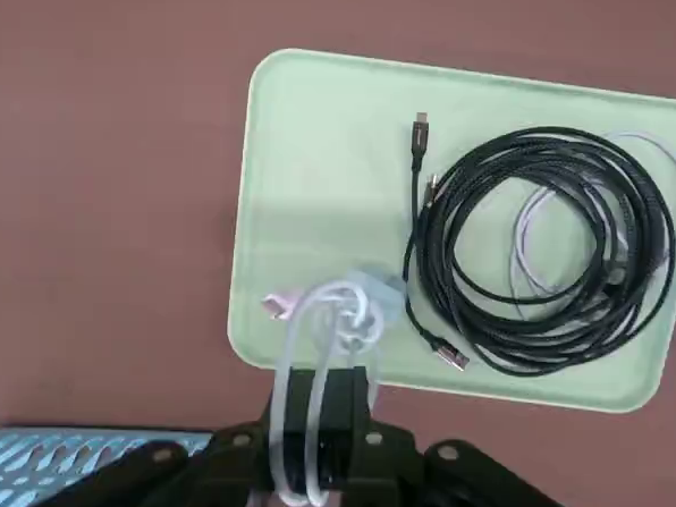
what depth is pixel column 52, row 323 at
39.8 cm
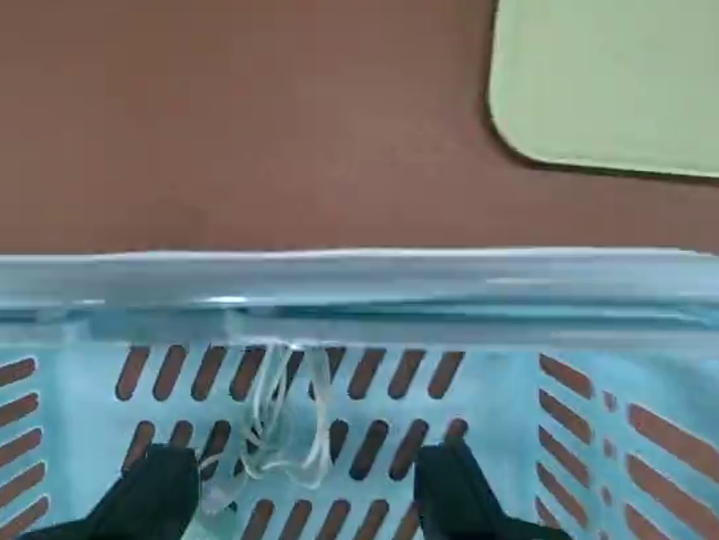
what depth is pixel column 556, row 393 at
23.7 cm
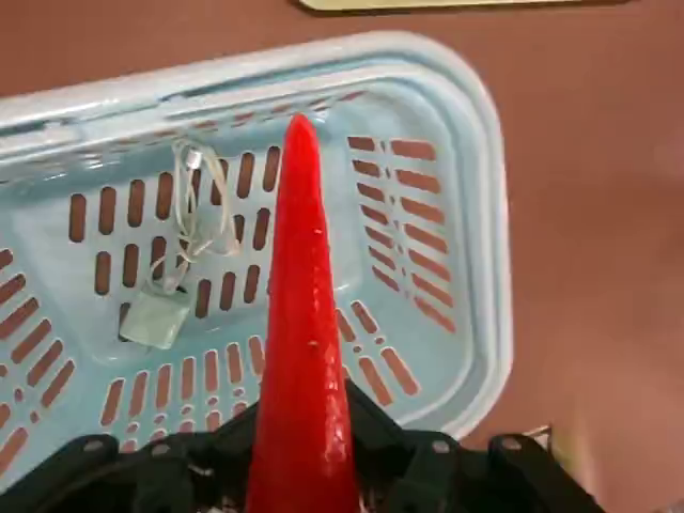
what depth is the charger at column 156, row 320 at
33.0 cm
